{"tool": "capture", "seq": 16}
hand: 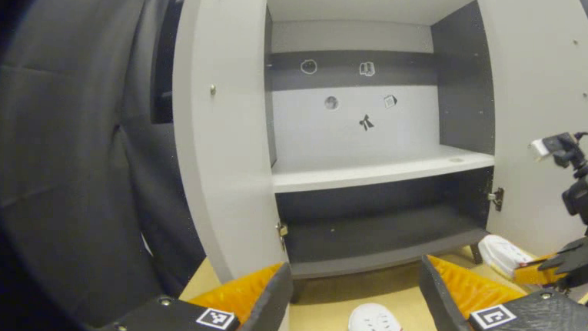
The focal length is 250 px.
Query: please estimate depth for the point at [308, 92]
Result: That's 61.1 centimetres.
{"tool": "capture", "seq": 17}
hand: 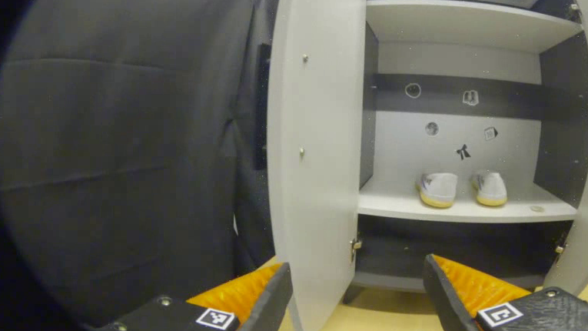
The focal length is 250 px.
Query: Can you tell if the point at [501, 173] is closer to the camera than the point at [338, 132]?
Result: nope
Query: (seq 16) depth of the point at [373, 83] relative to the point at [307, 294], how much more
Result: 9.0 centimetres farther.
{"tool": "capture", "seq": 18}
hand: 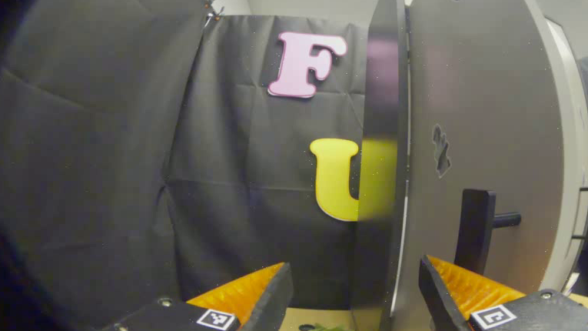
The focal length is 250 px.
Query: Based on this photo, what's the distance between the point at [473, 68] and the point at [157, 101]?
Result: I'd say 91.1 centimetres.
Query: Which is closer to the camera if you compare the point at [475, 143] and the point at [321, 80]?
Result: The point at [475, 143] is closest.
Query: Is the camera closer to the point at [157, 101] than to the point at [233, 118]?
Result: yep
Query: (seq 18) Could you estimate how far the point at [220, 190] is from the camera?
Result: Maybe 89.7 centimetres.
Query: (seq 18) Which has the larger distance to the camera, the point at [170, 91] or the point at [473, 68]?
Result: It's the point at [170, 91].
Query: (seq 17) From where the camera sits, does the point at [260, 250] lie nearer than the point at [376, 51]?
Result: nope
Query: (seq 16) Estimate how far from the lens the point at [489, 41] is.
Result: Its depth is about 33.3 centimetres.
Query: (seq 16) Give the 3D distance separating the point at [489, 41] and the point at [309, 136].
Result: It comes to 52.4 centimetres.
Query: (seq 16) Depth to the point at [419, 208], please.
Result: Roughly 62.9 centimetres from the viewpoint.
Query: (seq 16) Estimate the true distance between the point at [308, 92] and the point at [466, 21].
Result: They're about 46.8 centimetres apart.
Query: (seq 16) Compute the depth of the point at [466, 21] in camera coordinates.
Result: 38.4 centimetres, roughly.
